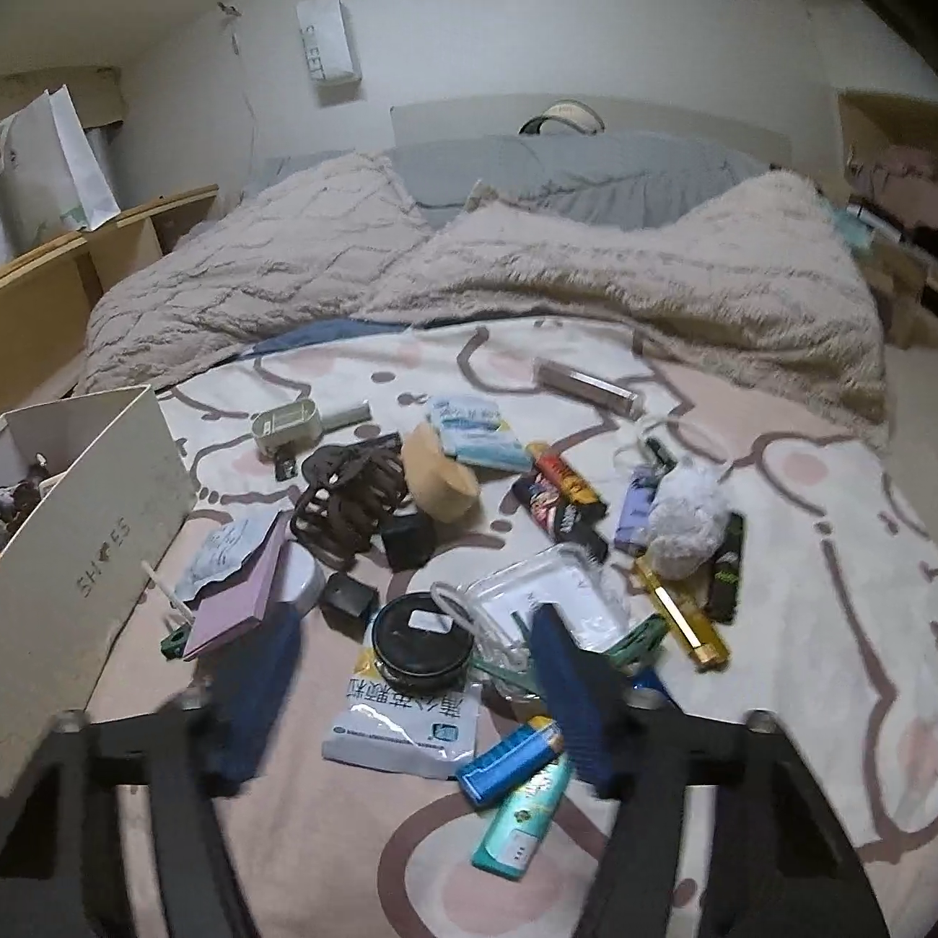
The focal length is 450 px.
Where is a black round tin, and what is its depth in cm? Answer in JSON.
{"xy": [423, 643], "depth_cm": 19.5}
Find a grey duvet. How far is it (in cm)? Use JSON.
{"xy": [558, 174], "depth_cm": 63.9}
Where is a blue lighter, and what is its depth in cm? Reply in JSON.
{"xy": [508, 758], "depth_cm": 15.5}
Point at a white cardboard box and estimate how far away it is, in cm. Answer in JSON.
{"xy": [75, 549], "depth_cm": 21.5}
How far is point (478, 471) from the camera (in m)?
0.309
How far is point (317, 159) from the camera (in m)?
0.721
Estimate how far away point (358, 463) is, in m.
0.270
